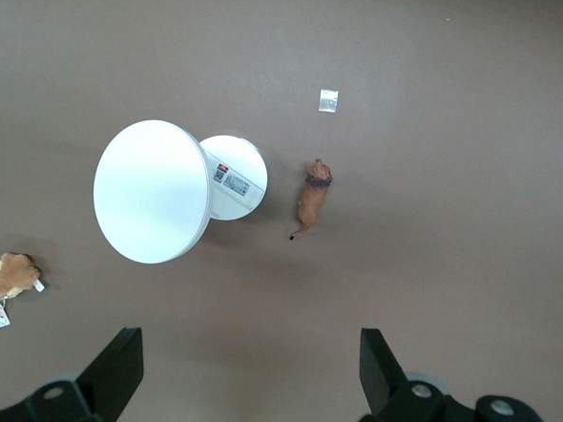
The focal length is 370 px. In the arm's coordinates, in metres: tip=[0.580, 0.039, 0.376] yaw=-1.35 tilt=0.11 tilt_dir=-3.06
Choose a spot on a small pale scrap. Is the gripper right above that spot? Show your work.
Small pale scrap: at (328, 96)
Where the gripper would land: (273, 187)
Error right in the picture: about 0.080 m
Error up in the picture: about 0.128 m
Picture right, in the arm's axes = (cos(yaw), sin(yaw)) = (cos(-1.35), sin(-1.35)) = (0.219, -0.976)
Picture up, in the arm's axes = (-sin(yaw), cos(yaw)) = (0.976, 0.219)
Move = error right * picture right + error up * picture up = 0.080 * (0.219, -0.976) + 0.128 * (0.976, 0.219) = (0.142, -0.050) m
New position = tip + move = (0.580, 0.039) + (0.142, -0.050) = (0.722, -0.011) m
Distance to move = sqrt(0.142^2 + (-0.050)^2) = 0.151 m
Lined up (within 0.02 m)? 0.151 >= 0.02, so no
